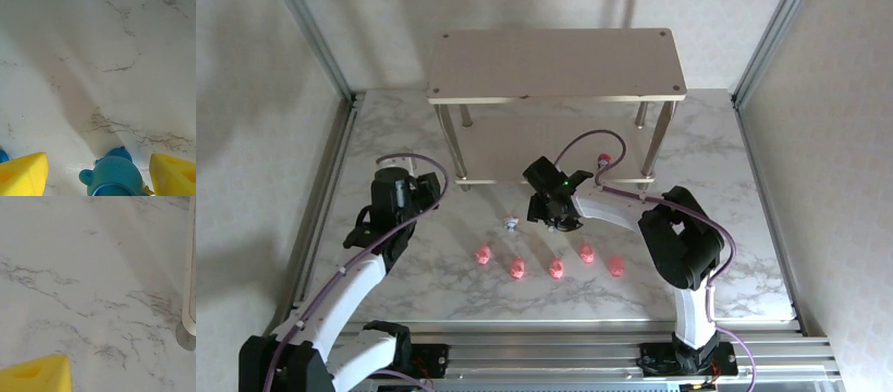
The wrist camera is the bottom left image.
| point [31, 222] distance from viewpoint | 316 millimetres |
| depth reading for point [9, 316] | 278 millimetres |
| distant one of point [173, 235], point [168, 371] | Point [173, 235] |
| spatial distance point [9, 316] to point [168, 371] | 127 millimetres |
